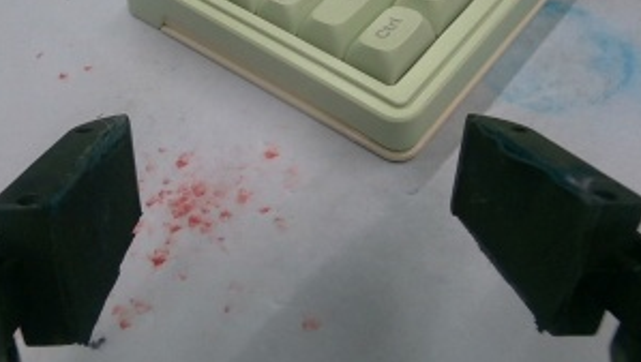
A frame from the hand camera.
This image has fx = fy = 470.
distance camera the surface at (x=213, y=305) 13.3 centimeters
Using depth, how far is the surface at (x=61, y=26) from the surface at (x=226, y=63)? 10.0 centimeters
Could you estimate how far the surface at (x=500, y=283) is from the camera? 12.6 centimeters
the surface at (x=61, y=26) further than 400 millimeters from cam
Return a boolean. False
